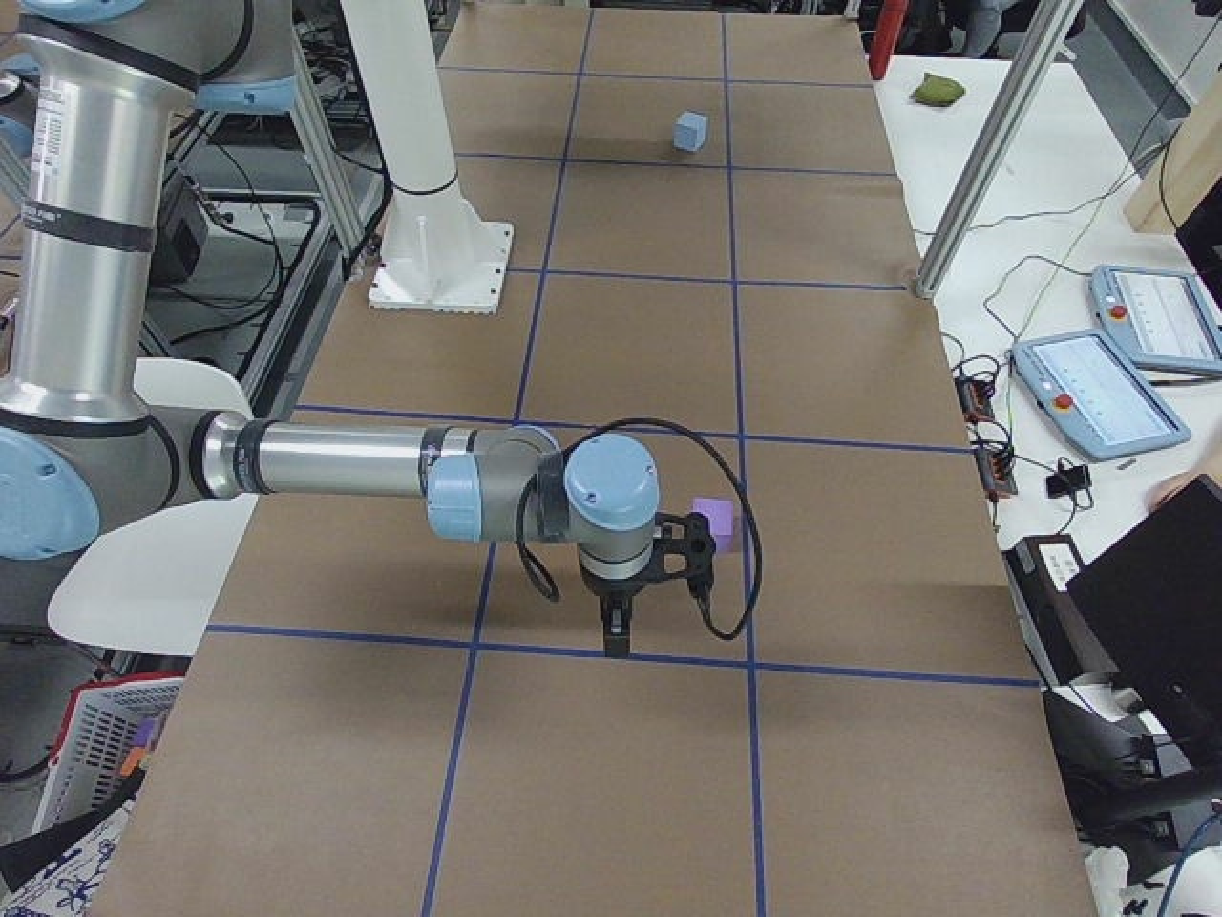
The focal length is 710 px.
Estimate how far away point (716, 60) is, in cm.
198.4
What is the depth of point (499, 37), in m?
2.059
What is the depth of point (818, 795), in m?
0.908
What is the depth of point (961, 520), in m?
1.140
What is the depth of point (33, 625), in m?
1.763
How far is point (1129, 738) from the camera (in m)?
1.010
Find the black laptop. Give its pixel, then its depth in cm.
(1152, 600), 87.3 cm
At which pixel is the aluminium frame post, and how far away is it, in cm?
(1047, 33), 101.7 cm
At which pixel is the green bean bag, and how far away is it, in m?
(938, 90), 2.036 m
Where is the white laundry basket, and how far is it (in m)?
(109, 726), 1.651 m
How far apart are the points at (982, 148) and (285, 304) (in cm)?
215.0
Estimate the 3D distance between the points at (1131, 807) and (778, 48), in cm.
198.4
